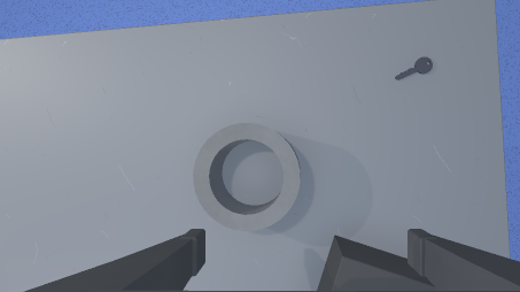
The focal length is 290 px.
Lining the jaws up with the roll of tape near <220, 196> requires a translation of 8.1 cm to the left and 0.0 cm up.
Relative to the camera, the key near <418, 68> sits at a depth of 32.2 cm.
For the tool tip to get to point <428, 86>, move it 15.0 cm to the right, 12.1 cm up and 17.6 cm forward.
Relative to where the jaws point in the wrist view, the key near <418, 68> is 14.1 cm up.
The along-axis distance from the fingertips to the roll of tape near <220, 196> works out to 15.7 cm.
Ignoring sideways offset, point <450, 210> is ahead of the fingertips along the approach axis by 17.4 cm.
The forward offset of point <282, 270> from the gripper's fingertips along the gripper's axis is 18.4 cm.
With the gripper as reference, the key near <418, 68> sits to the right.
